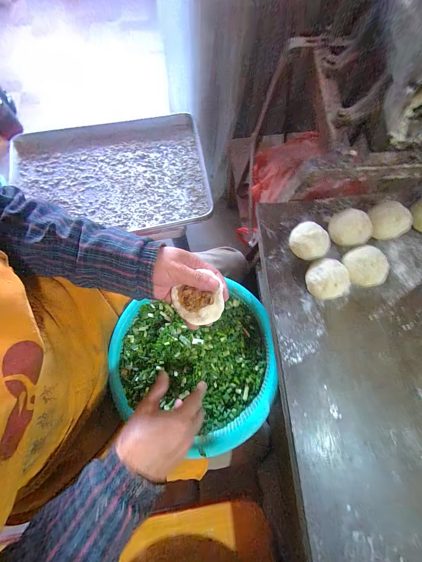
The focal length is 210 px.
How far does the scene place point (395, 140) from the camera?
0.920 feet

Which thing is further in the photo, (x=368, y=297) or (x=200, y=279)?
(x=368, y=297)

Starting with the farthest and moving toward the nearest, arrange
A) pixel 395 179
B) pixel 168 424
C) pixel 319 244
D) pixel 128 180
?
pixel 128 180 > pixel 395 179 > pixel 319 244 > pixel 168 424

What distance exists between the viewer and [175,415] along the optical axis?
0.260 m

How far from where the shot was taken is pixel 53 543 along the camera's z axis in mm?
186

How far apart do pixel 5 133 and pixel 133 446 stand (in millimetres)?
2062

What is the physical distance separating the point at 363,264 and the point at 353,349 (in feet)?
0.405

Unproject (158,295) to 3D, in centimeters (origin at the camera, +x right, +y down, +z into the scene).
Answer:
(-7.4, 2.1, 29.9)

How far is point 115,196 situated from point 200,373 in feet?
1.988

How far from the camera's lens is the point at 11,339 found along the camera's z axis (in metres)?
0.169

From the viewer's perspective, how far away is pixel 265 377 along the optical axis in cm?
35.6

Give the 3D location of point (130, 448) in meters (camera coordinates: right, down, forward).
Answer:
(-0.089, 0.186, 0.229)

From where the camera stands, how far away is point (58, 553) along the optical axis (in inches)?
7.11

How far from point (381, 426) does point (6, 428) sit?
1.359ft

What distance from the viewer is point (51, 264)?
11.07 inches

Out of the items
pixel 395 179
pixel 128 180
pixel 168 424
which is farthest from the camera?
pixel 128 180

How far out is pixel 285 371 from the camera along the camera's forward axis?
0.301m

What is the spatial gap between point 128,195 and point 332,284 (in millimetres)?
649

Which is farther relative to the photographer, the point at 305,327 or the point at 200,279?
the point at 305,327

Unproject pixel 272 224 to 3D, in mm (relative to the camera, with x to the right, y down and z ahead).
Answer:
(102, -93, 353)

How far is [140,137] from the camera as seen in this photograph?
746 millimetres

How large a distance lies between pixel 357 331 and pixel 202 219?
0.479 metres

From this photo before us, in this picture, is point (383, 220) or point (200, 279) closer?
point (200, 279)
